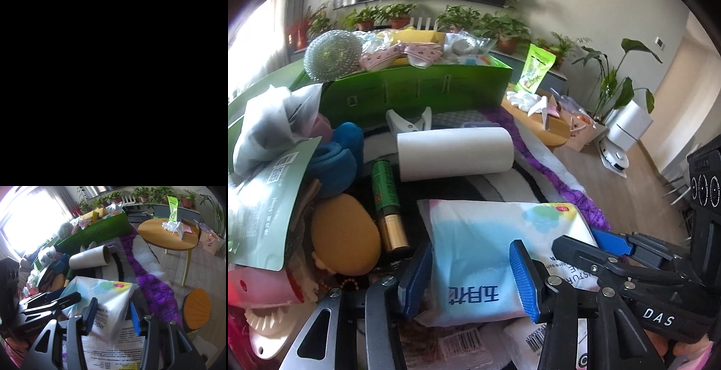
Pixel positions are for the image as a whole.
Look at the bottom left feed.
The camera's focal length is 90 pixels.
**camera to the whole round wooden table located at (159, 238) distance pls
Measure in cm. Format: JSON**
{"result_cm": 34.3}

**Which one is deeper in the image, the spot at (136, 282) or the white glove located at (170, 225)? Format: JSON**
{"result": "white glove located at (170, 225)"}

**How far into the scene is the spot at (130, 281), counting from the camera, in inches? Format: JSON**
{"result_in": 5.7}

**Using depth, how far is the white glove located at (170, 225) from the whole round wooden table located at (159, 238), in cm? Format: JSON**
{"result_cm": 13.5}

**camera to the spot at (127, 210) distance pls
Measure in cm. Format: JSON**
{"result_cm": 120.7}

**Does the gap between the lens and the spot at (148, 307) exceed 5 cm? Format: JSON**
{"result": true}

